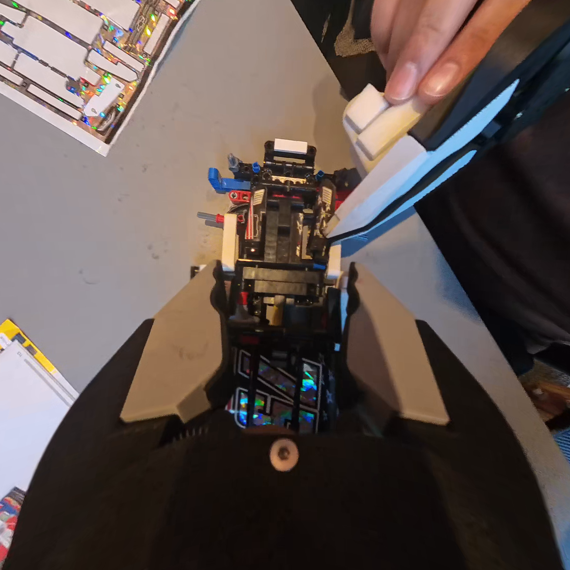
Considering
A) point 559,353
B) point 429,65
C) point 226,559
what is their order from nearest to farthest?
point 226,559, point 429,65, point 559,353

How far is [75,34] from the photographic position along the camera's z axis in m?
0.195

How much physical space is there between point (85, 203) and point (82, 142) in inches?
1.94

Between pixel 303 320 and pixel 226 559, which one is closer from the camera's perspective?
pixel 226 559

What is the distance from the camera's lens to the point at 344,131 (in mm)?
208

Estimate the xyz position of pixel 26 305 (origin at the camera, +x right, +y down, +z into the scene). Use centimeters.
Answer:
(-20.7, 1.6, 19.8)

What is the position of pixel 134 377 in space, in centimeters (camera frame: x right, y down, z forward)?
(-4.3, 2.6, 6.9)

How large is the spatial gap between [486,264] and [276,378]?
0.207 m

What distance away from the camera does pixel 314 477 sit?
47 mm

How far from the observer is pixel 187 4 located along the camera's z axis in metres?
0.199

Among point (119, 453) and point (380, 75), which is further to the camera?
point (380, 75)

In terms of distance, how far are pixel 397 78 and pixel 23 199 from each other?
0.278 meters

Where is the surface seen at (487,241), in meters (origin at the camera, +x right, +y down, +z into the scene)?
(0.170, -0.037, 0.204)

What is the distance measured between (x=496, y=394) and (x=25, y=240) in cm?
41.4

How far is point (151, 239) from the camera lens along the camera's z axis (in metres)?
0.202

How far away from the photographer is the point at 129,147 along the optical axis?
20.0 centimetres

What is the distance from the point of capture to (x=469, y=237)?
0.212 m

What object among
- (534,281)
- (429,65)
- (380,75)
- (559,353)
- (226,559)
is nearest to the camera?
(226,559)

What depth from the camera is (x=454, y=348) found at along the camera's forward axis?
8.32 inches

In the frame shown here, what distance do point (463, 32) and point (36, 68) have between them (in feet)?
0.972

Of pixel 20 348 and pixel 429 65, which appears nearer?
pixel 429 65

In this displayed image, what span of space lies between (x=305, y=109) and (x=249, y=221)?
125mm

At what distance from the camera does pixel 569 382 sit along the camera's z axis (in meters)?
0.891
